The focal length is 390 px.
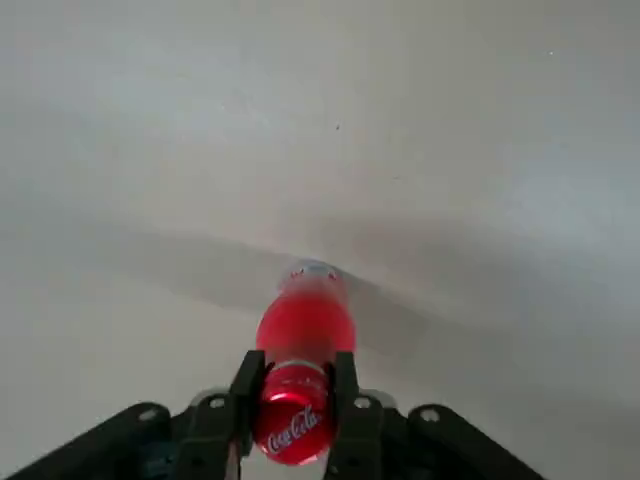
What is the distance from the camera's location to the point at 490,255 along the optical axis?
0.306 meters

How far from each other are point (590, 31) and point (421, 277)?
0.213 meters

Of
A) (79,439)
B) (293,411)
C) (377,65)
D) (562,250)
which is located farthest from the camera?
(562,250)

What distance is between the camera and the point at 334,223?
30.3 cm

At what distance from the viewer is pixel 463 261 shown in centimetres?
30.7

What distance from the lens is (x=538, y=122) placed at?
0.943 ft

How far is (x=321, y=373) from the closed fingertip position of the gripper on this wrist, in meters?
0.025

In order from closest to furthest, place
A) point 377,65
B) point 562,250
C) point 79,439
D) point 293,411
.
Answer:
point 79,439 < point 293,411 < point 377,65 < point 562,250

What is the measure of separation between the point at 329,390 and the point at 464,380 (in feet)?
0.783

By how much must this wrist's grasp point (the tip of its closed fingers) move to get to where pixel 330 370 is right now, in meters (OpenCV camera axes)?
(0.011, -0.004, -0.013)

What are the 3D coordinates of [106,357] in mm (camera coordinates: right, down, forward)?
(-184, 96, 330)

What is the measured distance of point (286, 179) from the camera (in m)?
0.299

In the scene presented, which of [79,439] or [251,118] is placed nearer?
[79,439]

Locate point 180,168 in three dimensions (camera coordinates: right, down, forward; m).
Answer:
(-0.109, -0.060, 0.300)

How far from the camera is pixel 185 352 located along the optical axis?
32.6cm

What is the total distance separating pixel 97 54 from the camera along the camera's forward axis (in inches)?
11.29

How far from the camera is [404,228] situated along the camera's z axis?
0.303m

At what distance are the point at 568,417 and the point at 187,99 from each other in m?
0.405

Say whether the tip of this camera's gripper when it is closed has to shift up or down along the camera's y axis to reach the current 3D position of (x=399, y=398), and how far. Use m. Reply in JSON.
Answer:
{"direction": "down", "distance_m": 0.080}

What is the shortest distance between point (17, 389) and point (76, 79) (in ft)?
0.883

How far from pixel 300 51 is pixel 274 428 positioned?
256 millimetres

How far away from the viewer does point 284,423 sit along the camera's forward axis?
11.9 centimetres

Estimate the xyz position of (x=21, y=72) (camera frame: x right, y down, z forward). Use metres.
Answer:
(-0.227, -0.131, 0.291)

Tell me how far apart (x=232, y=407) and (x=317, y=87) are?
0.241m

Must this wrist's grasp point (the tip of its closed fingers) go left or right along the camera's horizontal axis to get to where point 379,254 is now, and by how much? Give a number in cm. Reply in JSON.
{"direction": "right", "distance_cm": 5.4}

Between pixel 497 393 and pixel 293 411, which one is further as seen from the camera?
pixel 497 393

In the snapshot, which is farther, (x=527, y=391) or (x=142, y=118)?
(x=527, y=391)
